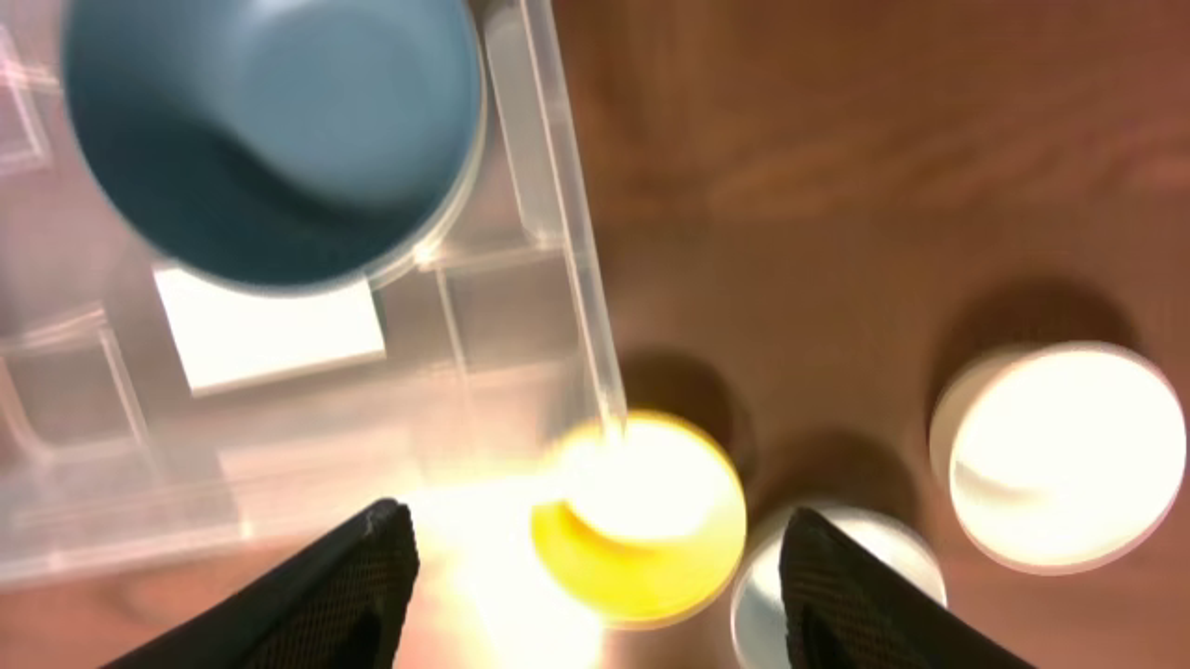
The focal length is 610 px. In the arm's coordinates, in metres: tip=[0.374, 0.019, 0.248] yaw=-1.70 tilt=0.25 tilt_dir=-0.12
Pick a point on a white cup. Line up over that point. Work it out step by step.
White cup: pixel (1055, 428)
Going straight down, the gripper lands at: (592, 314)
Error right in the picture ~ 0.275 m
Error up in the picture ~ -0.064 m
Picture right, in the arm's axes = (cos(yaw), sin(yaw)) = (cos(-1.70), sin(-1.70)) = (-0.129, -0.992)
Picture up, in the arm's axes = (-sin(yaw), cos(yaw)) = (0.992, -0.129)
Move = error right * picture right + error up * picture up = 0.275 * (-0.129, -0.992) + (-0.064) * (0.992, -0.129) = (-0.099, -0.265) m
Target = tip + move = (0.374, 0.019) + (-0.099, -0.265) = (0.275, -0.246) m
Distance to move = sqrt((-0.099)**2 + (-0.265)**2) = 0.283 m
Lined up to begin with (within 0.02 m)? 0.283 >= 0.02, so no
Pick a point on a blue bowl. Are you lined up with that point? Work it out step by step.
Blue bowl: pixel (274, 114)
Going straight down, the gripper lands at: (592, 314)
Error right in the picture ~ -0.159 m
Error up in the picture ~ 0.104 m
Picture right, in the arm's axes = (cos(yaw), sin(yaw)) = (cos(-1.70), sin(-1.70)) = (-0.129, -0.992)
Picture up, in the arm's axes = (-sin(yaw), cos(yaw)) = (0.992, -0.129)
Move = error right * picture right + error up * picture up = -0.159 * (-0.129, -0.992) + 0.104 * (0.992, -0.129) = (0.124, 0.144) m
Target = tip + move = (0.374, 0.019) + (0.124, 0.144) = (0.498, 0.163) m
Distance to move = sqrt(0.124**2 + 0.144**2) = 0.190 m
Lined up (within 0.02 m)? 0.190 >= 0.02, so no
